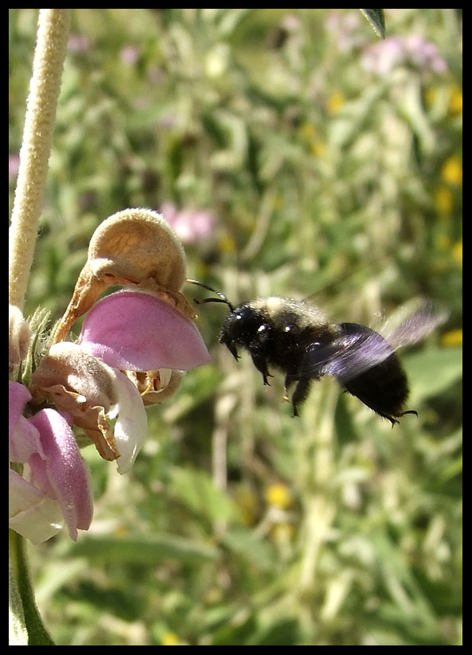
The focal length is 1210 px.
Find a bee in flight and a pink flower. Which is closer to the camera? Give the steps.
Bee in flight: pixel (323, 349), depth ≈ 15.9 cm
Pink flower: pixel (144, 352), depth ≈ 12.8 cm
Comparison: 12.8 < 15.9
Answer: pink flower
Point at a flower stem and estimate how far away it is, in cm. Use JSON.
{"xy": [35, 145], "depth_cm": 12.6}
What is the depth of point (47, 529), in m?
0.118
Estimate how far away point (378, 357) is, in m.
0.155
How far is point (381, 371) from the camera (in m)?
0.159
